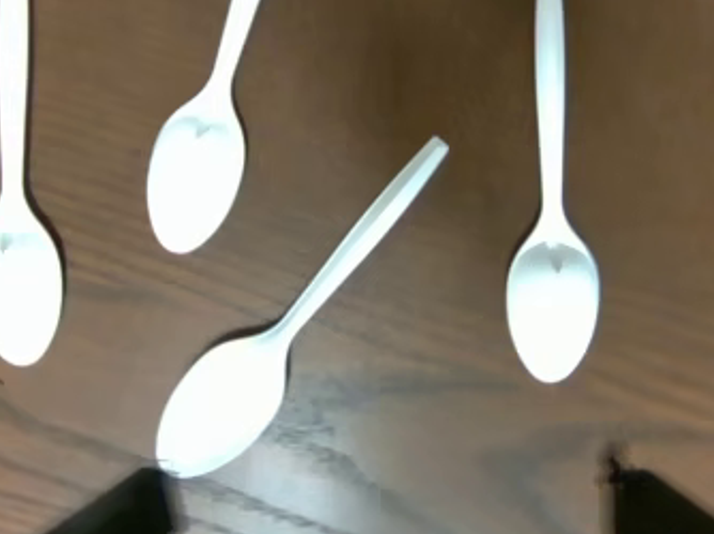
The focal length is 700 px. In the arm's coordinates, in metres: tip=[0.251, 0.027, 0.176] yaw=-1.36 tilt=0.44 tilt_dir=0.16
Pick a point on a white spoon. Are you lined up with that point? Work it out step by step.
White spoon: pixel (11, 265)
Going straight down, the gripper lands at: (371, 334)
Offset right in the picture ≈ -0.145 m
Offset up in the picture ≈ 0.027 m
Picture right, in the arm's axes = (cos(yaw), sin(yaw)) = (cos(-1.36), sin(-1.36)) = (0.209, -0.978)
Picture up, in the arm's axes = (-sin(yaw), cos(yaw)) = (0.978, 0.209)
Move = offset right · picture right + offset up · picture up = -0.145 · (0.209, -0.978) + 0.027 · (0.978, 0.209) = (-0.004, 0.147) m
New position = tip + move = (0.251, 0.027) + (-0.004, 0.147) = (0.247, 0.174) m
Distance to move = √((-0.004)² + 0.147²) = 0.147 m
Lined up (within 0.02 m)? 0.147 ≥ 0.02, so no
